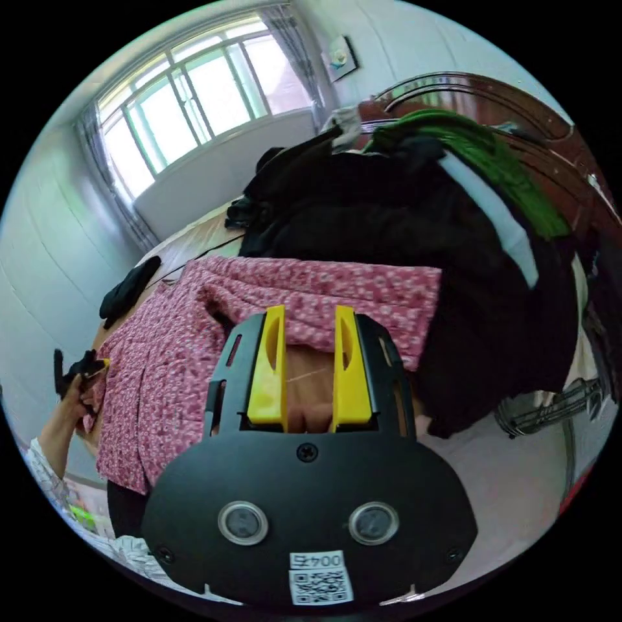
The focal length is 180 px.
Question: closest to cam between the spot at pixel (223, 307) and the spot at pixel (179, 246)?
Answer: spot at pixel (223, 307)

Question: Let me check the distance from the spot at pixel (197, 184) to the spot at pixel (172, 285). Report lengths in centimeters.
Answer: 195.9

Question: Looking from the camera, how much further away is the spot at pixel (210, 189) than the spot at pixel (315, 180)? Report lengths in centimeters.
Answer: 132.3

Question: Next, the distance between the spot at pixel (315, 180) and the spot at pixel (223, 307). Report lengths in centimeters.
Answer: 37.6

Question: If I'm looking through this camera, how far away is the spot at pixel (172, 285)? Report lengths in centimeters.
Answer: 61.6

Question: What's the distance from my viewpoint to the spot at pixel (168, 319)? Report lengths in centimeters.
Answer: 45.6

